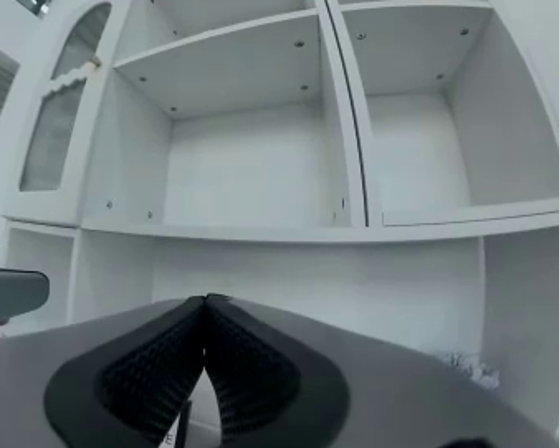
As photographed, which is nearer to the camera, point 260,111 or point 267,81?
point 267,81

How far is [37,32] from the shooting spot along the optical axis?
890 mm

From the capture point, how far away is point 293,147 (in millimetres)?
538

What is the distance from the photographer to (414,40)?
351 millimetres

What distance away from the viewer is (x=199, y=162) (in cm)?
56.4

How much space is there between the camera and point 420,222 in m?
0.268

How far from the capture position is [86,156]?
0.319 meters

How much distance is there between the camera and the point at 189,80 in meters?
0.423

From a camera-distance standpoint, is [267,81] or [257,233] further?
[267,81]

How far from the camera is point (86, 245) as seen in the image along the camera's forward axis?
33.5 cm

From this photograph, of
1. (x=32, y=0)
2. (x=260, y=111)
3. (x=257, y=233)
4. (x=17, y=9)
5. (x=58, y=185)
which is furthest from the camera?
(x=32, y=0)

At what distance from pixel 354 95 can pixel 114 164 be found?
41.6 centimetres

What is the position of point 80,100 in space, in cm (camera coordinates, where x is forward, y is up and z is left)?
(34.5, 23.5, 38.5)

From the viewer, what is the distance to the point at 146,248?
50.5 centimetres

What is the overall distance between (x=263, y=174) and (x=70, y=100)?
1.502ft

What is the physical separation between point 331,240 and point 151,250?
1.399 ft

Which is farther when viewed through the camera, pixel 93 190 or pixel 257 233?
pixel 93 190

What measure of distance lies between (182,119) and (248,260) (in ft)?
1.303

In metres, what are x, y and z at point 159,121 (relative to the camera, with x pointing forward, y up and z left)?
(0.523, 0.247, 0.287)

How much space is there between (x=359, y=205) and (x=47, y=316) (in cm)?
73.6

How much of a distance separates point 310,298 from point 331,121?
0.331 metres

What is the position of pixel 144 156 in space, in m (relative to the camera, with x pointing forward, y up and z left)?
(0.478, 0.143, 0.293)

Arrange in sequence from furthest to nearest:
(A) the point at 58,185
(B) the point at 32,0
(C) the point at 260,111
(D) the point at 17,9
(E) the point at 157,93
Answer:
(B) the point at 32,0
(D) the point at 17,9
(C) the point at 260,111
(E) the point at 157,93
(A) the point at 58,185
